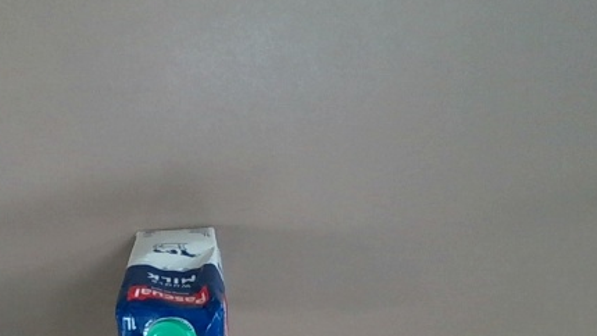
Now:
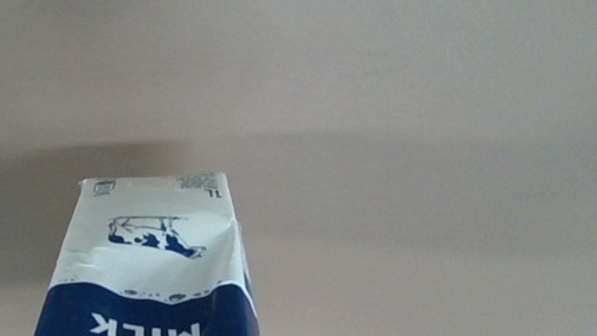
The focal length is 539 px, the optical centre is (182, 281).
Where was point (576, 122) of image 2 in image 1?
[392, 222]
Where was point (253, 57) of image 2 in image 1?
[157, 213]
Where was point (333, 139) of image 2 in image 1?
[225, 258]
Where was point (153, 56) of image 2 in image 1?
[91, 222]
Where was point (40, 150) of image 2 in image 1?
[24, 294]
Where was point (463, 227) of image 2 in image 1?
[340, 307]
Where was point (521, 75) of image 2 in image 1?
[340, 198]
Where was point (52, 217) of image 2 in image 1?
out of view
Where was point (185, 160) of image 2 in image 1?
hidden
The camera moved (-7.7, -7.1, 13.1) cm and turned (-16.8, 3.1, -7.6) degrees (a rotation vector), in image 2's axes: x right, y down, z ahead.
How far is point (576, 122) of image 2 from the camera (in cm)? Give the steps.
In image 1: (392, 222)
Lens distortion: too large to triangulate
Estimated depth ≈ 36.0 cm
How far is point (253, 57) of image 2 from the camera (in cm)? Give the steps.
In image 1: (157, 213)
Lens distortion: small
Corrected for the turn = (157, 213) rotated by (16.8, -3.1, 7.6) degrees = (145, 36)
Parallax in x = 145 - 253 = -108 px
Pixels from centre = 145 - 182 = -37 px
Depth = (focal length · move right - pixels from centre · move ahead) / parallax = (539 · (-7.7) - (-37) · 13.1) / (-108) = (-4150.3 - (-484.7)) / (-108) = -3665.6 / (-108) = 33.9 cm
